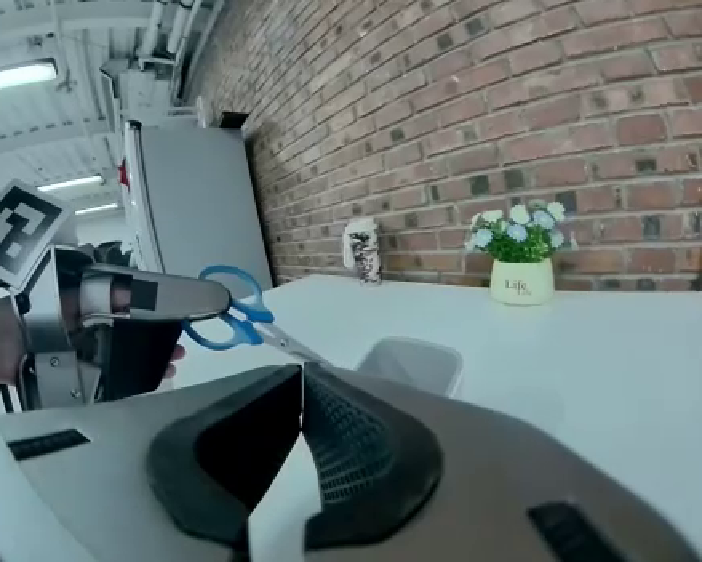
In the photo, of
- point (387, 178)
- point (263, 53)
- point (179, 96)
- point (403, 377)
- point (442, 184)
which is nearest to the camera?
point (403, 377)

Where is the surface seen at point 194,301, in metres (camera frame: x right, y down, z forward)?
(-0.107, 0.017, 0.147)

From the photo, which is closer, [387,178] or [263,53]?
[387,178]

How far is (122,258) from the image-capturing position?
1120mm

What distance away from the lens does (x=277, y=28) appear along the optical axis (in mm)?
648

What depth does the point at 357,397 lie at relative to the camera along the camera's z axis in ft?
0.27

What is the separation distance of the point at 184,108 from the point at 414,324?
1.83 m

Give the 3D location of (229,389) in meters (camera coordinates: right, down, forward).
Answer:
(-0.043, 0.041, 0.079)

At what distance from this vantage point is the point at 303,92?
708mm

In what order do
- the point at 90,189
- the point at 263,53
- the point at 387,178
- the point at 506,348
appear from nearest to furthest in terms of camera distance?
the point at 506,348
the point at 387,178
the point at 263,53
the point at 90,189

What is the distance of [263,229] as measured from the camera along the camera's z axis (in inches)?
46.95

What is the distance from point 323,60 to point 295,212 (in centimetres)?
58.9

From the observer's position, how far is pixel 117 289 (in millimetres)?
111

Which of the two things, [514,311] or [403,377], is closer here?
[403,377]

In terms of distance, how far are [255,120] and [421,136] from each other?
0.87 meters

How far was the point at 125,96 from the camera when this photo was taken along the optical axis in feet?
4.04

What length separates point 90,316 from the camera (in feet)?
0.33

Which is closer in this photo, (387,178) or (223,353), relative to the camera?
(223,353)

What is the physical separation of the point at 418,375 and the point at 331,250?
69.1 cm

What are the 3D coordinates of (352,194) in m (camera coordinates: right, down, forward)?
(0.010, -0.271, 0.736)

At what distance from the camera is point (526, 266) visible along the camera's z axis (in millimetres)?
395

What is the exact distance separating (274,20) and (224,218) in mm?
923

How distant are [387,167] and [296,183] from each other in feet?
1.41
